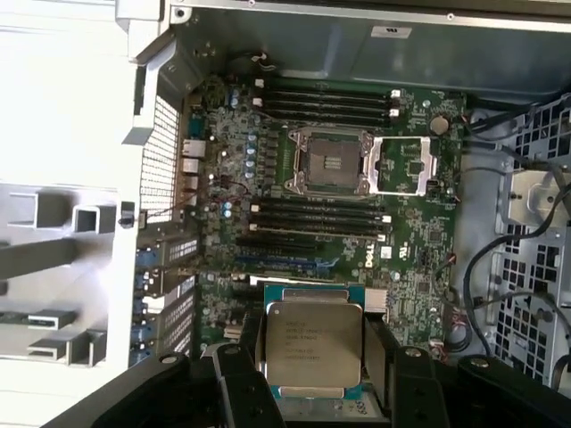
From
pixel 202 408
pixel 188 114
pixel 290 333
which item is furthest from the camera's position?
pixel 188 114

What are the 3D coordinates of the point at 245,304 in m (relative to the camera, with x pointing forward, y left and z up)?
(0.402, 0.046, -0.098)

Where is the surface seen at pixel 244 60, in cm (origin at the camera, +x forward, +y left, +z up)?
(35.4, 4.3, 16.0)

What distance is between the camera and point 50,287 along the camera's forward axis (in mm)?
421

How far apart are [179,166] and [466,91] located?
32.5 centimetres

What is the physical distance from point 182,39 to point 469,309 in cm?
38.5

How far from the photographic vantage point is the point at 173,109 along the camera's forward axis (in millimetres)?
343

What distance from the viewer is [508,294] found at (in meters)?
0.357

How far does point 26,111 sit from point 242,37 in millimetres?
302

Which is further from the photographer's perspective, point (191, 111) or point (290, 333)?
point (191, 111)

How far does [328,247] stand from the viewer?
0.398m

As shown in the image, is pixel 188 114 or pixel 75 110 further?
pixel 75 110

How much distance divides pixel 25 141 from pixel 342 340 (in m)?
0.457

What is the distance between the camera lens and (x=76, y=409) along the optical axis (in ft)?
0.257

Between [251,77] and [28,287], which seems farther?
[28,287]

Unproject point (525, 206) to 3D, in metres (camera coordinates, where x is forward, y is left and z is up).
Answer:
(0.313, -0.214, 0.011)

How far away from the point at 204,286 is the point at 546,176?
0.357 meters

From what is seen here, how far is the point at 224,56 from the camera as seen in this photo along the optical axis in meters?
0.351

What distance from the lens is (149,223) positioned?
303 mm

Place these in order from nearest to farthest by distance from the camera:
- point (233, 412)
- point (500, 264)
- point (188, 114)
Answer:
point (233, 412) < point (188, 114) < point (500, 264)

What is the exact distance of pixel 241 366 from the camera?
0.101m

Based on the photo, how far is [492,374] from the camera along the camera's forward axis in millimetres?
99

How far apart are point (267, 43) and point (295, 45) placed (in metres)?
0.026
